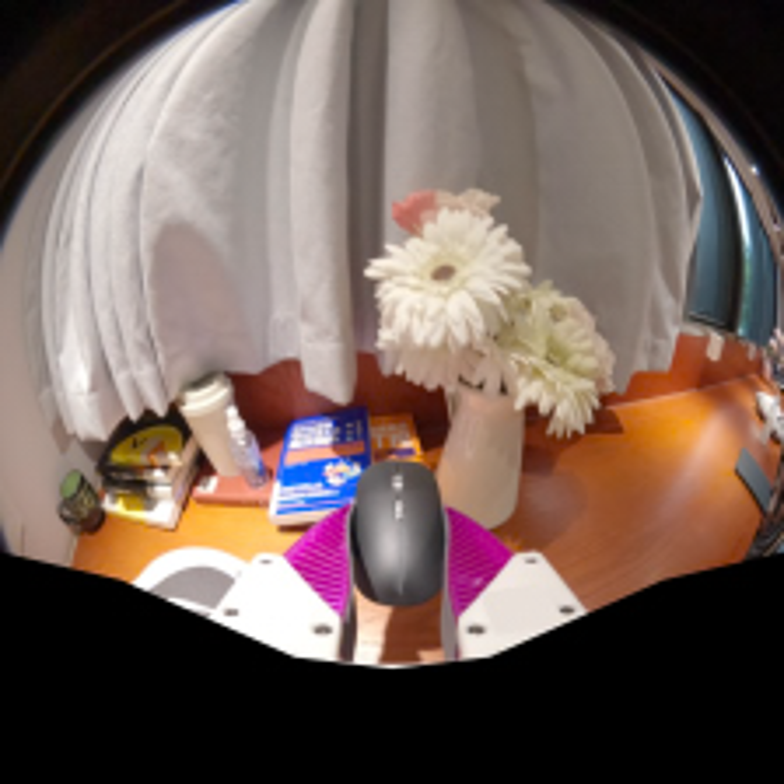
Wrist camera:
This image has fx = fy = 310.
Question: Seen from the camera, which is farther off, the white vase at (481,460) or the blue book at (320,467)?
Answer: The more distant is the blue book.

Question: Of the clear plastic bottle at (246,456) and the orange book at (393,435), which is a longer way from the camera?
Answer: The orange book lies farther out.

